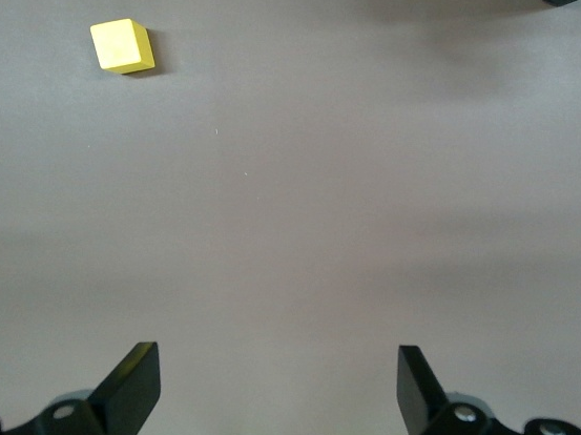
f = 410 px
Query: What is the depth value of the spot at [67, 104]? I need it in inches.
Result: 21.3
Query: Range to the spot at [532, 55]? I need it in inches.
Result: 20.0
Query: distance from camera to the spot at [33, 157]? I need it in inches.
Result: 22.0
Query: Where along the depth axis is the spot at [271, 246], counting from the camera? I need it in inches.
Result: 22.8
Query: Where along the depth axis is the spot at [522, 298], counting from the camera? I need it in inches.
Result: 23.1
